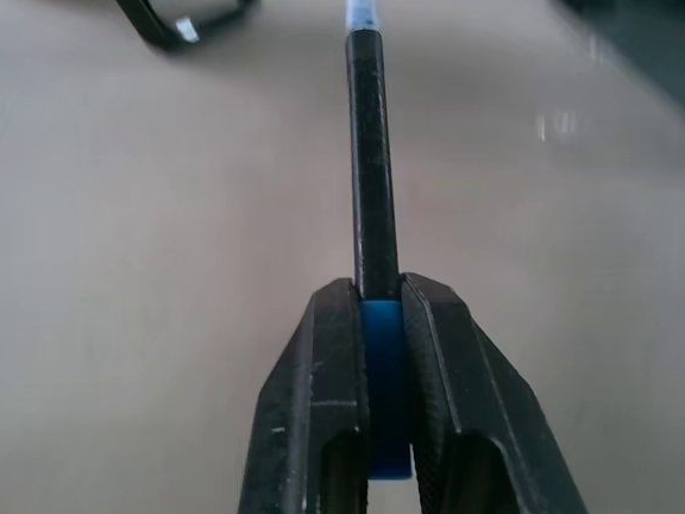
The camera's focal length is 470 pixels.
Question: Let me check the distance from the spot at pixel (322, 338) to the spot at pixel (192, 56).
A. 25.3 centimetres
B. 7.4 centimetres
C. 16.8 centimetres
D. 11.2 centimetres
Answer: C

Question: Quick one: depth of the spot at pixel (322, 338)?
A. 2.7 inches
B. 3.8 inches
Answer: A

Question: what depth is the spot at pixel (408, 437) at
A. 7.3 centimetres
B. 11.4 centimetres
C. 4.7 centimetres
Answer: A

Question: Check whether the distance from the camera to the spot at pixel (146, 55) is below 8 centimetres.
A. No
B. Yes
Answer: A

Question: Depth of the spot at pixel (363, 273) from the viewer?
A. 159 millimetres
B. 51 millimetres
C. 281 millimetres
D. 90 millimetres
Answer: D

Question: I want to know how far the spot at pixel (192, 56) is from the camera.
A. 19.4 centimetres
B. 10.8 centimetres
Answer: A

